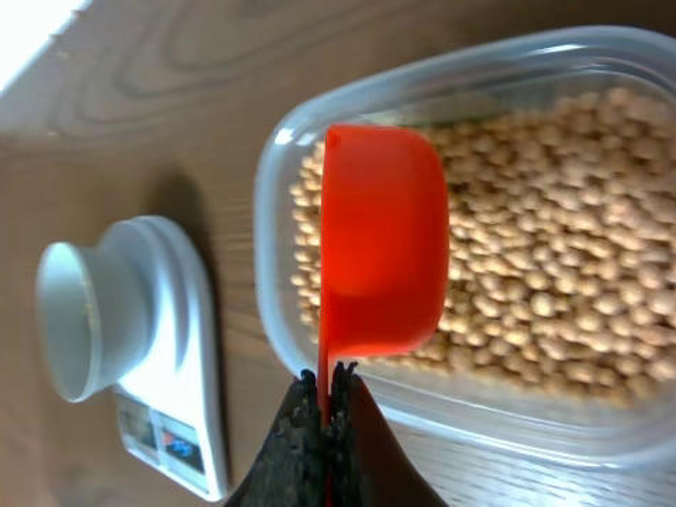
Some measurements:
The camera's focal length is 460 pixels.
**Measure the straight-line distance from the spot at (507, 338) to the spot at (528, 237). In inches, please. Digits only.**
1.4

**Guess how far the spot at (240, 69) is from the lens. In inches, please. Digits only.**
12.3

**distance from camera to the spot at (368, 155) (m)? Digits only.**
0.098

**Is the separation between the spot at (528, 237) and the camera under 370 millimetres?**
Yes

